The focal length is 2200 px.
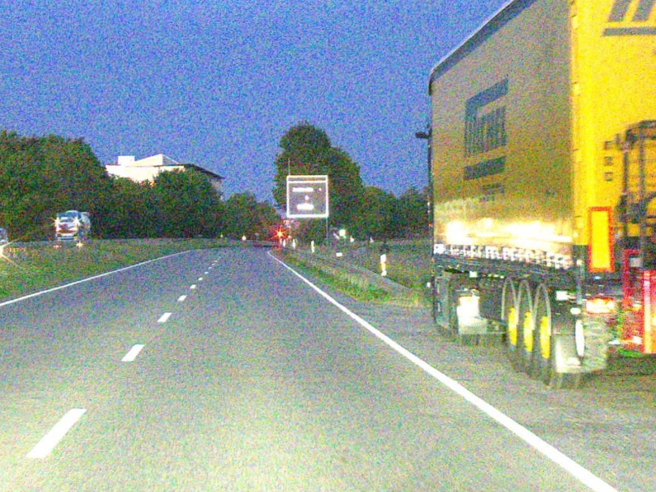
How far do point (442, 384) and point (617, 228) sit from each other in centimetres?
367

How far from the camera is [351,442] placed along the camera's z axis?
15953 mm

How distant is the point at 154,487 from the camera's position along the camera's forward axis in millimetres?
13041

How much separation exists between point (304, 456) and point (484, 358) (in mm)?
12471

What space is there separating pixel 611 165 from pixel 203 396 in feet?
15.1

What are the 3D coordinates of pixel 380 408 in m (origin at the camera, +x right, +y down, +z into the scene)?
(0.45, 1.40, 19.18)

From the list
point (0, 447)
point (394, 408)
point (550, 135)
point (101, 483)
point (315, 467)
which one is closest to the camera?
point (101, 483)

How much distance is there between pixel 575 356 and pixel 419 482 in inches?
319

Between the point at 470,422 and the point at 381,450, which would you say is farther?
the point at 470,422

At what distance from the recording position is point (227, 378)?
22747 millimetres

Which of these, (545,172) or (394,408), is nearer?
(394,408)

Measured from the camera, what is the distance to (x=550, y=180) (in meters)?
22.1

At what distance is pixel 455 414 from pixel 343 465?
429cm

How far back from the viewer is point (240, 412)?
61.1 ft

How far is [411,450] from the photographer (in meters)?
15.5

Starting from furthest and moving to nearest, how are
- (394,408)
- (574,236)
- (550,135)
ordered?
(550,135) → (574,236) → (394,408)

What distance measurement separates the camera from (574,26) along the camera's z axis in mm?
19478

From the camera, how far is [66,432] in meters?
16.5

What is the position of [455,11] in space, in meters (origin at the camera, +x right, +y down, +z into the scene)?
(1.12, -2.04, 19.35)

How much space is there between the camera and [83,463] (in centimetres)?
1432

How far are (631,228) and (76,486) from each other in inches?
299

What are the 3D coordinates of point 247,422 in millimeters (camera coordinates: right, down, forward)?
(-644, 1395, 17491)

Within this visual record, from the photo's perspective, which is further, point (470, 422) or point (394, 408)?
point (394, 408)
